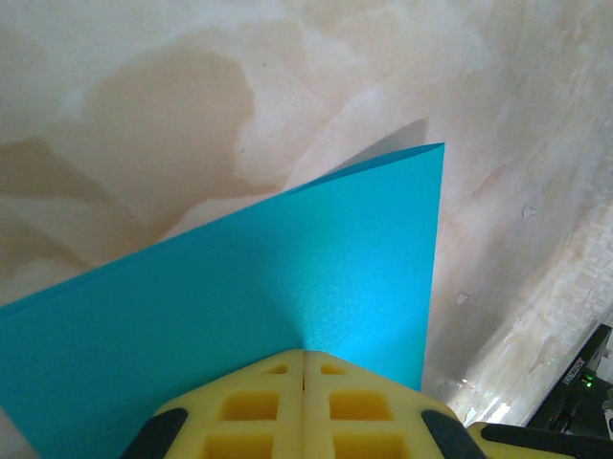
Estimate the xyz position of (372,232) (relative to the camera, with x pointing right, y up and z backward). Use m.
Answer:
(0.017, 0.000, -0.091)

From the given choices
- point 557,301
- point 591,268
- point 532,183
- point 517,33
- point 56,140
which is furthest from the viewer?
point 591,268

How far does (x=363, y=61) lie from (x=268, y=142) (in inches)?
1.09

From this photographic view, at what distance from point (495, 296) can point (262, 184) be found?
5.65 inches

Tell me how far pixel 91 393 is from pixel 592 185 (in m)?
0.261

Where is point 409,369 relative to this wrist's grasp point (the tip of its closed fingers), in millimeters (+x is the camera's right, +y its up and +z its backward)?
(37, -14, -37)

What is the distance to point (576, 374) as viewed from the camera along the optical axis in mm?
363

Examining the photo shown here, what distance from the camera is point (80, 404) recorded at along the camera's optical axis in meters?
0.061

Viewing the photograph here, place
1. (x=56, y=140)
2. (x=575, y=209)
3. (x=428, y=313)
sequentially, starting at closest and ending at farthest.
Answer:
(x=56, y=140) < (x=428, y=313) < (x=575, y=209)

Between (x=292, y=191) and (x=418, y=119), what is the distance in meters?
0.042

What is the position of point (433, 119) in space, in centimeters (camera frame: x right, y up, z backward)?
(3.5, 3.0, -9.8)

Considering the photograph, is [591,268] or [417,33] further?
[591,268]

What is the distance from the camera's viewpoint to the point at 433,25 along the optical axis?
0.284ft

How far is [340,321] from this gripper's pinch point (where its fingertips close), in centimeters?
1.5

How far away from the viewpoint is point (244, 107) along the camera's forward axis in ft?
0.207

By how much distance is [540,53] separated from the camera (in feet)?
0.408

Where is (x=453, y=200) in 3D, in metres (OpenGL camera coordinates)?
(0.048, 0.010, -0.118)

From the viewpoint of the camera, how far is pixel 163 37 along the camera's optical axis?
5.2 cm

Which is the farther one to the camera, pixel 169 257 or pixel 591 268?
pixel 591 268

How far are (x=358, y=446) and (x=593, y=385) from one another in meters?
0.421

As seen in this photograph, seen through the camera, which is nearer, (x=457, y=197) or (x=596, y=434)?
(x=457, y=197)

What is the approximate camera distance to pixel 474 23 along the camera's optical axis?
9.6cm

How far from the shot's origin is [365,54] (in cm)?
7.6

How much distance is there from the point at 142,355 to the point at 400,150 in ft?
0.238

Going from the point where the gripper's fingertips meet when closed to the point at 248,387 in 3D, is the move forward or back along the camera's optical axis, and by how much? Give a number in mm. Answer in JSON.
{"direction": "back", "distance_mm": 22}

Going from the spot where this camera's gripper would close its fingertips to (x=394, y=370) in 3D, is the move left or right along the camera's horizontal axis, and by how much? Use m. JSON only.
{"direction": "right", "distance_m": 0.030}

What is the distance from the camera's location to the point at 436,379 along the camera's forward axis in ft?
0.511
